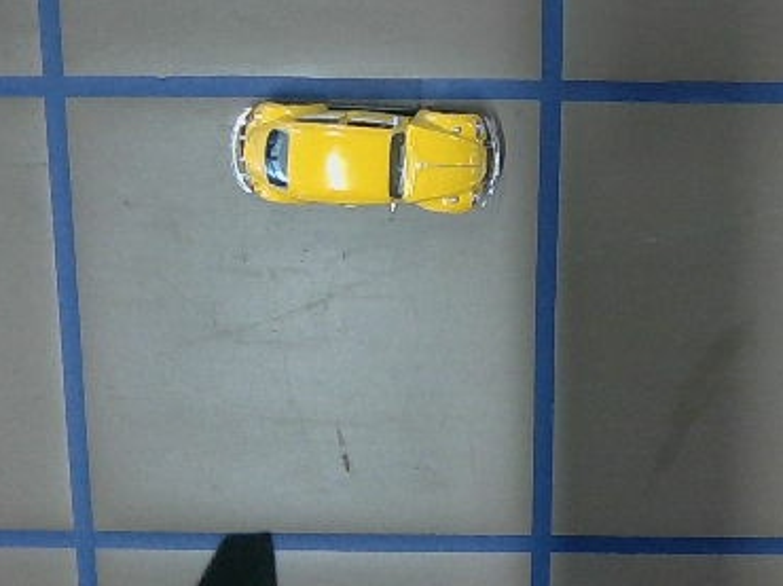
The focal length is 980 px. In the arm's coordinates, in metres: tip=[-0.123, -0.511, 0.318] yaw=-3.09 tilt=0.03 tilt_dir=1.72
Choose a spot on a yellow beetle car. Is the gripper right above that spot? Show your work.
Yellow beetle car: at (432, 159)
Where the gripper would land: (520, 222)
Gap right in the picture ≈ -0.040 m
Gap up in the picture ≈ 0.036 m
Picture right, in the arm's axes = (cos(yaw), sin(yaw)) = (cos(-3.09), sin(-3.09)) = (-0.999, -0.052)
Picture up, in the arm's axes = (-sin(yaw), cos(yaw)) = (0.052, -0.999)
Move = gap right × picture right + gap up × picture up = -0.040 × (-0.999, -0.052) + 0.036 × (0.052, -0.999) = (0.042, -0.034) m
Goal = tip + move = (-0.123, -0.511) + (0.042, -0.034) = (-0.081, -0.545) m
Length of the move = √(0.042² + (-0.034)²) = 0.054 m
Lined up (within 0.02 m)? 0.054 ≥ 0.02, so no
